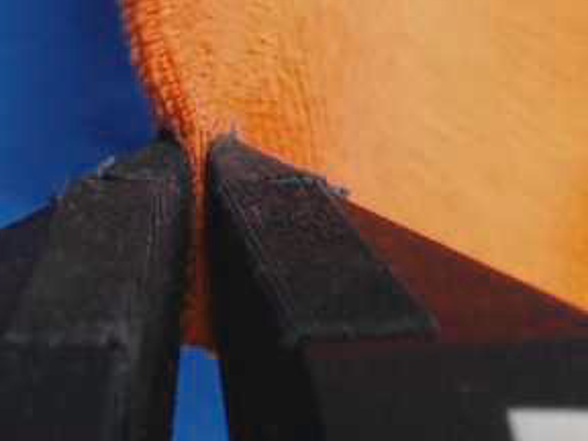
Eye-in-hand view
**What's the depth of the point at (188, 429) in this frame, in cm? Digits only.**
26.0

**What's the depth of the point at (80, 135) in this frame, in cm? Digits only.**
24.9

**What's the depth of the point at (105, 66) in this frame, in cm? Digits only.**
24.8

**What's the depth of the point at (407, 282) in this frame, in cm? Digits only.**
9.6

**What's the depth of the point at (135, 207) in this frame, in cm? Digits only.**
11.3

